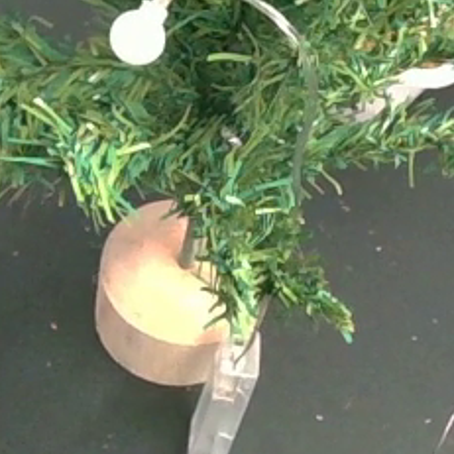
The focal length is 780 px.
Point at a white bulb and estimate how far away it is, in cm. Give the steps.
Position in the image: (136, 32)
Edge pixels: (111, 33), (164, 33)
Span in the image = 164 - 111 = 53 px
Actual span ≈ 1.5 cm
Depth = focal length · actual span / span in the image = 780 · 1.5 / 53 = 22.1 cm
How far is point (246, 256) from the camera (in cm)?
24.4
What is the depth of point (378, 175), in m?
0.570
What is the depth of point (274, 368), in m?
0.450
